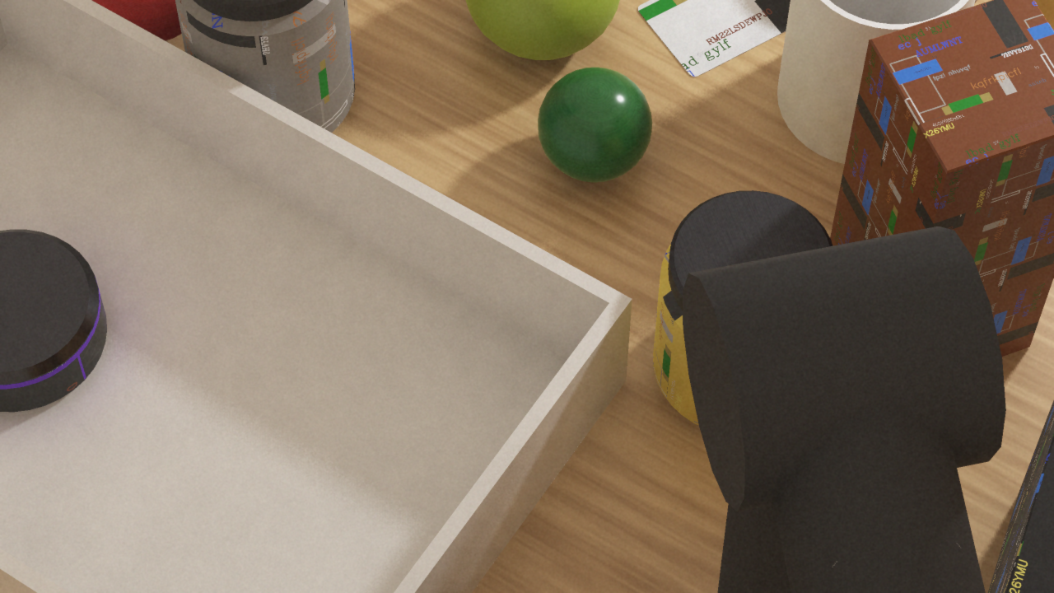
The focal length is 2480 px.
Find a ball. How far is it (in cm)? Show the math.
Position in the image: (594, 124)
Opposite edges: (554, 84), (635, 165)
Size in pixels = sqrt((635 - 554)^2 + (165 - 84)^2) = 115 px
True size ≈ 5.6 cm
Depth = focal length * true size / size in pixels = 2480 * 5.6 / 115 = 120.8 cm
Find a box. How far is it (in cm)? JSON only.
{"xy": [963, 150], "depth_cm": 102.3}
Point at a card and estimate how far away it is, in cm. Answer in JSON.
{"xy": [714, 28], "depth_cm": 129.3}
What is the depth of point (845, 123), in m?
1.222
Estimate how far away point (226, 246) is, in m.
1.220
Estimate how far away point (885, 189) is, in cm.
109.2
